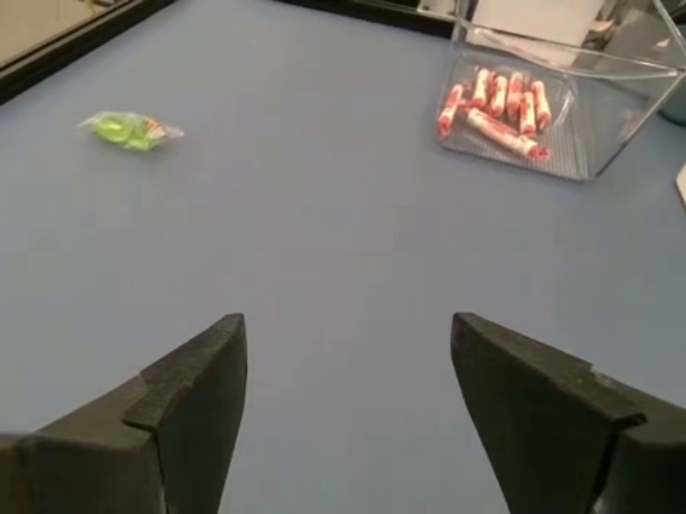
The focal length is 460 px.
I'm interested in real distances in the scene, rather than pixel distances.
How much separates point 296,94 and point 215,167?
132 mm

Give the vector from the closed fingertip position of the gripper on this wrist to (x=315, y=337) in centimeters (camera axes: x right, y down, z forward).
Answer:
(-1.6, 2.3, 13.8)

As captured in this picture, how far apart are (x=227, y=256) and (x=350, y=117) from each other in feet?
0.636

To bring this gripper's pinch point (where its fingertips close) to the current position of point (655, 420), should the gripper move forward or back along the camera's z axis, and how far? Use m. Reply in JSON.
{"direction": "back", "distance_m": 0.047}

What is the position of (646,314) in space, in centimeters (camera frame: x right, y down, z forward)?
(18.3, 3.5, 29.5)

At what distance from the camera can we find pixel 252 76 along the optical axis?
1.444 ft

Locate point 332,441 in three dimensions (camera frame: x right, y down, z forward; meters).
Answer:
(-0.005, 0.085, 0.211)

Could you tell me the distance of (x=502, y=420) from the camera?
85mm

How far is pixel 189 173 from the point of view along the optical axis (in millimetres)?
329

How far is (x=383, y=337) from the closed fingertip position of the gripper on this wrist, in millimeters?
149

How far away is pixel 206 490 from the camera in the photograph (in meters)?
0.079

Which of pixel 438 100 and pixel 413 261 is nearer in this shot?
pixel 413 261

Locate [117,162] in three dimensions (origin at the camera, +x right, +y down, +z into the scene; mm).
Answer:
(-165, -70, 328)

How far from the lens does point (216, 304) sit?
0.254 metres

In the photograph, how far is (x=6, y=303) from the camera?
233mm

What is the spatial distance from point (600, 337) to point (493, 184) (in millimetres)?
140

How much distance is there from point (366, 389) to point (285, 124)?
0.244m

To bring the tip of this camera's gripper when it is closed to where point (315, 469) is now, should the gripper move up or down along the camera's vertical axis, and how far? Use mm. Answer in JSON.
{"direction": "down", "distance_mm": 73}

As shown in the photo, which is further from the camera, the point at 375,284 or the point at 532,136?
the point at 532,136

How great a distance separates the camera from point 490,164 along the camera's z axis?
0.386 m

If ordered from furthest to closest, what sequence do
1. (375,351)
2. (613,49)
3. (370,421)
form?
(613,49) → (375,351) → (370,421)

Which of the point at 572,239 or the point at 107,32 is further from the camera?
the point at 107,32

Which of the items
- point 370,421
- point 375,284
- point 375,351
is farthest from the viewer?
point 375,284

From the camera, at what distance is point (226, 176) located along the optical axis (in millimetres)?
332

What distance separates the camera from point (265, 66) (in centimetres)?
45.7

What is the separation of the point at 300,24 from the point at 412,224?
0.348 metres

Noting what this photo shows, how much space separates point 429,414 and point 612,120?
25.7cm
